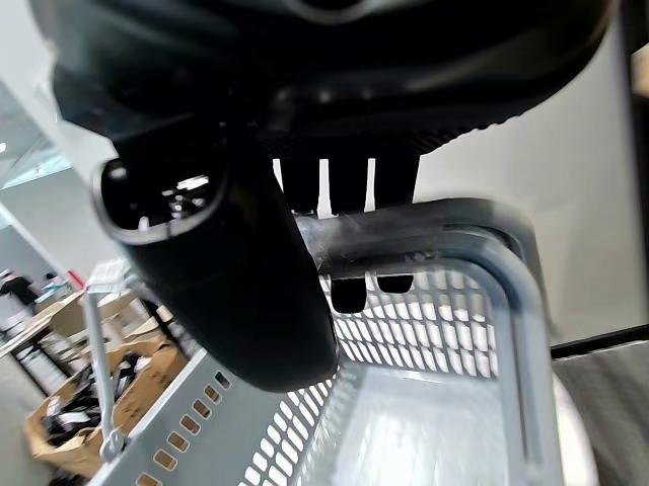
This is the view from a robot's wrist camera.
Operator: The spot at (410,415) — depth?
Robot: Approximately 32.1 cm
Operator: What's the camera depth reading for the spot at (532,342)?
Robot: Approximately 11.7 cm
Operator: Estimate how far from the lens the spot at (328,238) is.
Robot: Approximately 10.6 cm
